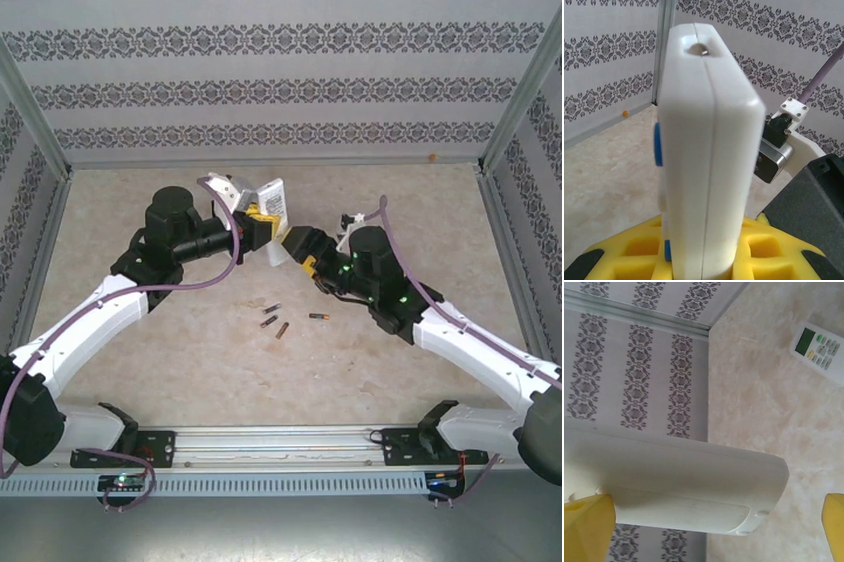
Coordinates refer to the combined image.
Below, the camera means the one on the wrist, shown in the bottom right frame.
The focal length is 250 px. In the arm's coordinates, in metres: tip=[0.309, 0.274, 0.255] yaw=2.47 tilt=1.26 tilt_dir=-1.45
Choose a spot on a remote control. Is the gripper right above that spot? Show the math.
Remote control: pixel (829, 354)
Where the gripper would land: (733, 505)
Error right in the image ≈ -0.123 m (measured in the arm's xy plane; from this camera angle, the point appears right of the landing spot)
Error up in the image ≈ 0.176 m
Image right, in the arm's axes = (cos(yaw), sin(yaw)) = (cos(2.47), sin(2.47)) = (-0.783, 0.622)
Image up, in the arm's axes = (-sin(yaw), cos(yaw)) = (-0.622, -0.783)
Move = error right · image right + error up · image up = -0.123 · (-0.783, 0.622) + 0.176 · (-0.622, -0.783) = (-0.013, -0.214) m
New position = tip + move = (0.309, 0.274) + (-0.013, -0.214) = (0.296, 0.060) m
Length of the move = √((-0.013)² + (-0.214)²) = 0.214 m
Lined up (within 0.02 m)? 0.214 ≥ 0.02, so no
